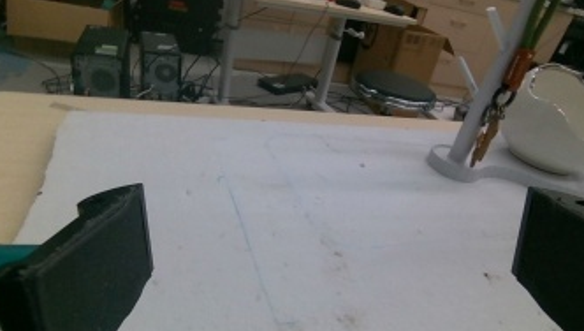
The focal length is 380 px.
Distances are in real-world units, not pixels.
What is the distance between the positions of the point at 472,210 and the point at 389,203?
0.280 feet

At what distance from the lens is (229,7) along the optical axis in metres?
1.745

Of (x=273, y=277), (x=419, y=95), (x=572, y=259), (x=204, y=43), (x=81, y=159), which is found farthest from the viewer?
(x=204, y=43)

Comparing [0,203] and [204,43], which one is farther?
[204,43]

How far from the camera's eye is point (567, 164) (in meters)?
0.419

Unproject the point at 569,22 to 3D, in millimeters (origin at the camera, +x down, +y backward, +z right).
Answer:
(-1181, -3155, 2285)

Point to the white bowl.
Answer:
(569, 118)

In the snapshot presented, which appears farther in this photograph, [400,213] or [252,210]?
[400,213]

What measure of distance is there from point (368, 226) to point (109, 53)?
4.416 ft

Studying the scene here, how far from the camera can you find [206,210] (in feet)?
0.912

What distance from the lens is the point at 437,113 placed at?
2567 mm

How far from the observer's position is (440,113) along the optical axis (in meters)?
2.587

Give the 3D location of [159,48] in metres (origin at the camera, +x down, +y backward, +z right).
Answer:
(-0.481, -1.593, -0.547)

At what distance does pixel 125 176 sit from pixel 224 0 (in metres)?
2.514

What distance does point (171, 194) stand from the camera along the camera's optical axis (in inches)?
11.26

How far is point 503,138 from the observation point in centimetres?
50.9

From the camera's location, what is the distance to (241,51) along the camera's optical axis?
1.896 metres

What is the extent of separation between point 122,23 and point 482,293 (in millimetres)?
2668

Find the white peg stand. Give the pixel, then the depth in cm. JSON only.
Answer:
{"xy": [482, 101], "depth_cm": 38.1}
